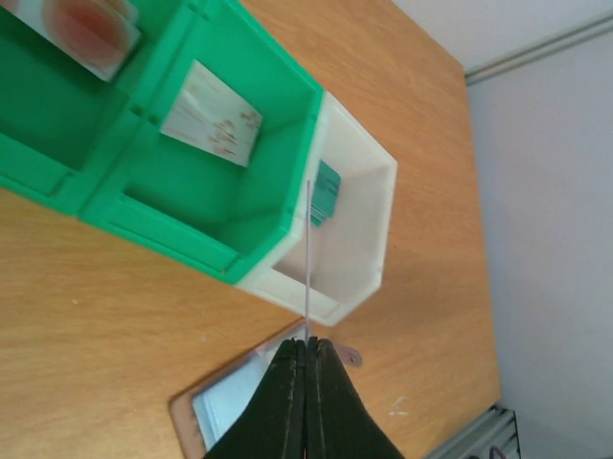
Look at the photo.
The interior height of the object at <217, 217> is 7.7 cm.
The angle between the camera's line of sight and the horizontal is 44°.
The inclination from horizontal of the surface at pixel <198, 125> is 3°.
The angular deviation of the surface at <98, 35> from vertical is 89°.
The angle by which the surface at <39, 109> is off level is 1°.
